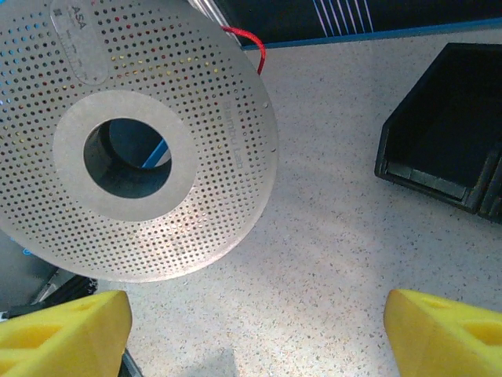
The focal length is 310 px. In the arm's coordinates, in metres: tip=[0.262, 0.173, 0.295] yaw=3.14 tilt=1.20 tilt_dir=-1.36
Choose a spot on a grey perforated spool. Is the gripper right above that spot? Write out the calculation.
Grey perforated spool: pixel (84, 64)
Where the gripper would land: below the picture
Error right in the picture ≈ -0.075 m
Error up in the picture ≈ 0.128 m
Picture right, in the arm's axes = (cos(yaw), sin(yaw)) = (cos(3.14), sin(3.14)) = (-1.000, 0.002)
Picture up, in the arm's axes = (-sin(yaw), cos(yaw)) = (-0.002, -1.000)
Move = error right × picture right + error up × picture up = -0.075 × (-1.000, 0.002) + 0.128 × (-0.002, -1.000) = (0.075, -0.128) m
New position = tip + move = (0.262, 0.173) + (0.075, -0.128) = (0.337, 0.045) m
Length of the move = √(0.075² + (-0.128)²) = 0.148 m
Lined up (within 0.02 m)? 0.148 ≥ 0.02, so no
